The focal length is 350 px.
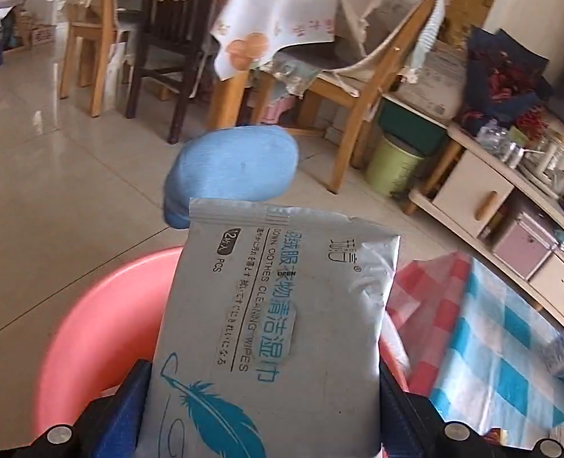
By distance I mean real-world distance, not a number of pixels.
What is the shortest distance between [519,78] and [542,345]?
4.009 ft

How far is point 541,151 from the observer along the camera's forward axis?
109.3 centimetres

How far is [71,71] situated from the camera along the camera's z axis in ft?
4.668

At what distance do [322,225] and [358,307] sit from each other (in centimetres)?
4.0

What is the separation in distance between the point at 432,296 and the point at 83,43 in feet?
6.182

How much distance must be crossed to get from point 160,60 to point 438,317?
1.466 meters

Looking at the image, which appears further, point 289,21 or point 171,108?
point 171,108

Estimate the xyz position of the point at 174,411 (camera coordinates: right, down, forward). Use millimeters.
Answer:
(-32, 53, 89)

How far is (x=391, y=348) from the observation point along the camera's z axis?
0.278 metres

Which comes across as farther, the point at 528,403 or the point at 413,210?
the point at 413,210

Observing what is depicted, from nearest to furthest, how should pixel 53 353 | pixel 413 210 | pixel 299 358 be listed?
1. pixel 299 358
2. pixel 53 353
3. pixel 413 210

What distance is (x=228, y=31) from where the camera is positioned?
95.8 centimetres

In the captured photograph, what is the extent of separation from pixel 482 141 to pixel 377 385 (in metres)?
1.351

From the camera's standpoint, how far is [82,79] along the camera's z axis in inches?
61.39

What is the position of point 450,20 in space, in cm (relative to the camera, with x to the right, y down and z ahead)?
(76.7, -97.7, 125.5)

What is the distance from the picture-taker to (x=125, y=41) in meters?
1.240

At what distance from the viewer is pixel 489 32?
3.864 ft

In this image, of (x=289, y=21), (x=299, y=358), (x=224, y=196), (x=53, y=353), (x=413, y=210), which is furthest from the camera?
(x=413, y=210)

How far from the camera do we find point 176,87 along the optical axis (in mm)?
1262

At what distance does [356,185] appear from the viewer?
59.93 inches

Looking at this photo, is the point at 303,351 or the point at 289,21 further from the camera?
the point at 289,21

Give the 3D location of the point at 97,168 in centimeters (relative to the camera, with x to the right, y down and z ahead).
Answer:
(-63.9, -23.1, 109.9)

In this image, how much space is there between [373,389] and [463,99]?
151.5 centimetres
